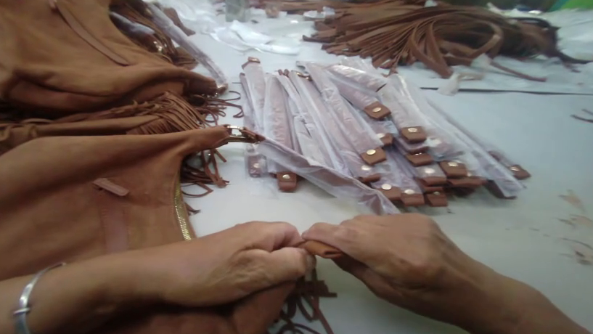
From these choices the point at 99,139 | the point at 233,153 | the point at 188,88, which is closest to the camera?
the point at 99,139

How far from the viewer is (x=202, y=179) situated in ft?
0.90

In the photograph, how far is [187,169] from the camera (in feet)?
0.95

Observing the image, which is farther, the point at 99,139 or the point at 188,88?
the point at 188,88

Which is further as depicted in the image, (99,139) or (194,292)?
(99,139)

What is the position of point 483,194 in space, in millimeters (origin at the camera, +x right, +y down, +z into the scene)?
(251, 51, 356)

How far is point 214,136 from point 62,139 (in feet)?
0.49

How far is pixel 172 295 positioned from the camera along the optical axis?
0.12m

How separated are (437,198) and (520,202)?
0.469ft

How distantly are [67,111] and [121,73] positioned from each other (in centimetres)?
9.0

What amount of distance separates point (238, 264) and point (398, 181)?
225 mm

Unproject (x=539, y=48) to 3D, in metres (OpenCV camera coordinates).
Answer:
(0.731, -0.481, 0.834)

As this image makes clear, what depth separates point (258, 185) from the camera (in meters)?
0.29

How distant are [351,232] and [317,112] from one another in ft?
0.88

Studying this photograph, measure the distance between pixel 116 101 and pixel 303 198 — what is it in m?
0.28

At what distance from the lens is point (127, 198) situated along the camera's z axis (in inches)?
8.45

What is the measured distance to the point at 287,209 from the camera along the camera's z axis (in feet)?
0.94

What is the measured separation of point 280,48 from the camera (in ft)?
2.20

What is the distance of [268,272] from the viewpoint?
0.430ft

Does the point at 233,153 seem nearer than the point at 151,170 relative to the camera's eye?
No

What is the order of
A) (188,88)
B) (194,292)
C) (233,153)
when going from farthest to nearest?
(188,88)
(233,153)
(194,292)

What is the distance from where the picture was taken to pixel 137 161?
0.735 ft

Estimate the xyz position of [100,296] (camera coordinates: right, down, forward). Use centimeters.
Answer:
(-10.7, 9.4, 11.0)
